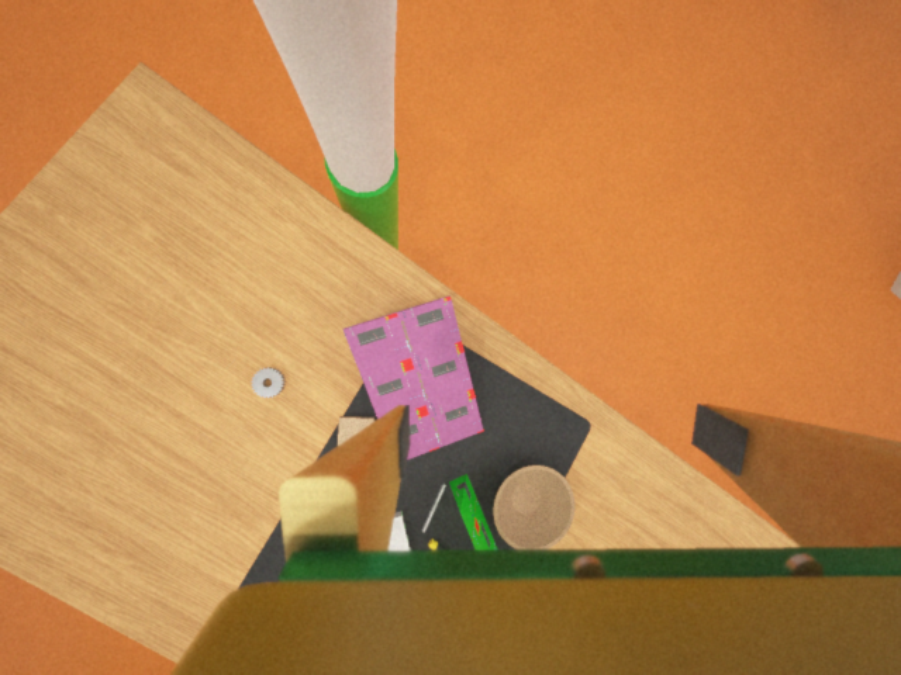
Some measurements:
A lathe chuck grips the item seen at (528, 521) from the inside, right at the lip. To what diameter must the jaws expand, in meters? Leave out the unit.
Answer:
0.096
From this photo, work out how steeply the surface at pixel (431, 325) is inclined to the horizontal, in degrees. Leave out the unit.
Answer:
23
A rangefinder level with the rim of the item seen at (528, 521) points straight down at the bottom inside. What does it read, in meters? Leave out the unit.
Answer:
0.030
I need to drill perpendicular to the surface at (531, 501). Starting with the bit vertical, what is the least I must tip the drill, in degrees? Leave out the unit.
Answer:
1
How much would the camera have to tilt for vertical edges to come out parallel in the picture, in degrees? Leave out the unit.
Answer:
81
